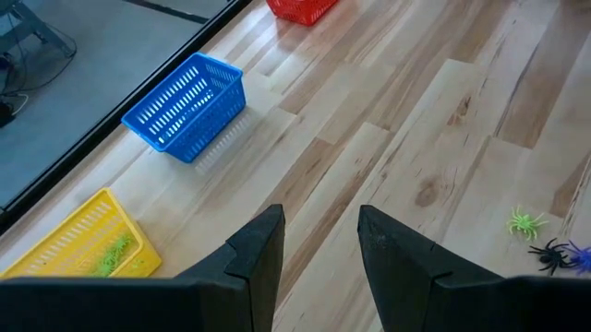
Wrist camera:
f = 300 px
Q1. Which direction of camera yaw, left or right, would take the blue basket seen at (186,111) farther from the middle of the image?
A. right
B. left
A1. A.

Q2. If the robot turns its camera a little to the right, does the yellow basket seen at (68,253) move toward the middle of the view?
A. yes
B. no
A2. B.

